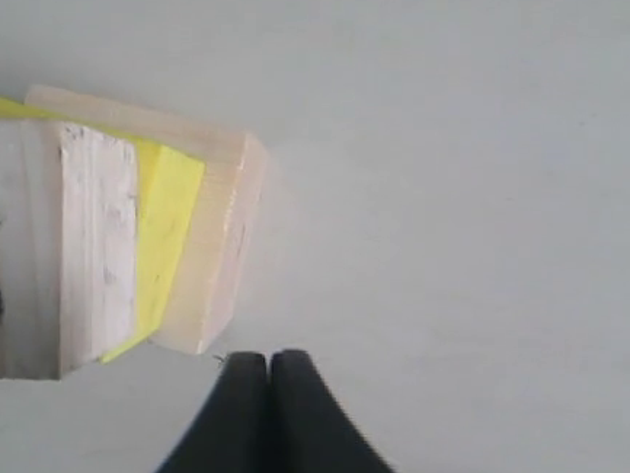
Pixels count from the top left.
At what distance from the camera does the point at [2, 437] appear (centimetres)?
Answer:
33.3 centimetres
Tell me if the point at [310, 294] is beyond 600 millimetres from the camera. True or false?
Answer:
False
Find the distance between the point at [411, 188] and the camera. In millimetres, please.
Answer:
321 millimetres
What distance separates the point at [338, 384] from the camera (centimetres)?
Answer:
32.4 centimetres
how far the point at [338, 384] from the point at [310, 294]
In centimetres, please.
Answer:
4.2 centimetres
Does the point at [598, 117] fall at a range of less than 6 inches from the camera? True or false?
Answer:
False
